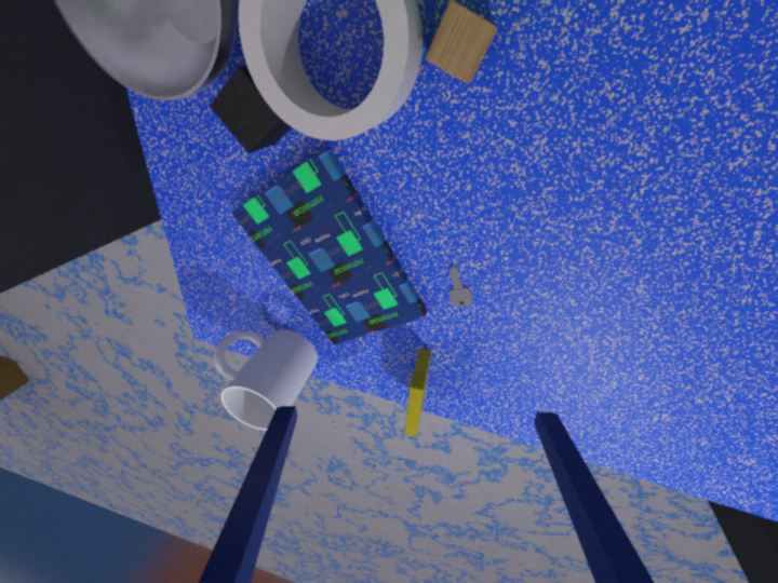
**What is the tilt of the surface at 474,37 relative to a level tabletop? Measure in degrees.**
0

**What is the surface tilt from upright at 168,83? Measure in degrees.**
25

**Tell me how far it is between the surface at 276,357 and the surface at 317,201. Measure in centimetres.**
18

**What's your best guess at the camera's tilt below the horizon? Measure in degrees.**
54

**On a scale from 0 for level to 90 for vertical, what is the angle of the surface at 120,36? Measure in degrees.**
60

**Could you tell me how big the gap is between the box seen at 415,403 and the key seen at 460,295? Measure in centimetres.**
7

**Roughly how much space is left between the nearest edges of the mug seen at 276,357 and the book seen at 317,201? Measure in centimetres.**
4

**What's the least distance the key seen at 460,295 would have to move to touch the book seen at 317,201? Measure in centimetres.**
3

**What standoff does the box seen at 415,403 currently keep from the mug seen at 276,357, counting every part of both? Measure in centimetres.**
13

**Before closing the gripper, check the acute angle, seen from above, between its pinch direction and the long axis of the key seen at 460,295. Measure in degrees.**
71

